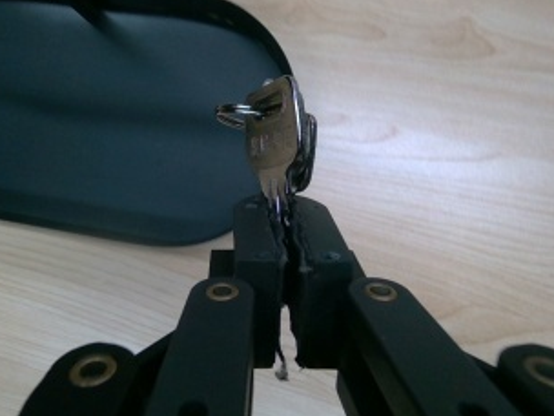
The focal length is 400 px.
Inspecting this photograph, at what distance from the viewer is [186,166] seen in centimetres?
25.5

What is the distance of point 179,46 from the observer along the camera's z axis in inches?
10.01

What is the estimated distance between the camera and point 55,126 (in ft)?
0.84

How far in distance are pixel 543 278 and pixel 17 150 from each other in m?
0.35

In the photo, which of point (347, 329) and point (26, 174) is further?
point (26, 174)

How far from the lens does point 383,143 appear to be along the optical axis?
0.25 m

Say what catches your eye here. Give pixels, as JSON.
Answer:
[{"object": "keys", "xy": [274, 139]}]

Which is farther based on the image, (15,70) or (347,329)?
(15,70)

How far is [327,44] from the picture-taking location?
0.833ft

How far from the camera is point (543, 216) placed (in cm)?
25.4

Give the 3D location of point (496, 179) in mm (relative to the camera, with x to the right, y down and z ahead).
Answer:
(134, -17, 254)

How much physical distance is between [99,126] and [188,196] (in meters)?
0.08

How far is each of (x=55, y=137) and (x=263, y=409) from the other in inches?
8.92

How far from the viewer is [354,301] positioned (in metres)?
0.07

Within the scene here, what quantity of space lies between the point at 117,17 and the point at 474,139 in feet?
0.80

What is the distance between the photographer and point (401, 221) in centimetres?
25.4

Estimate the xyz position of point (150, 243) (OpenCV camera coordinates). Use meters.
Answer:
(-0.083, 0.023, 0.254)
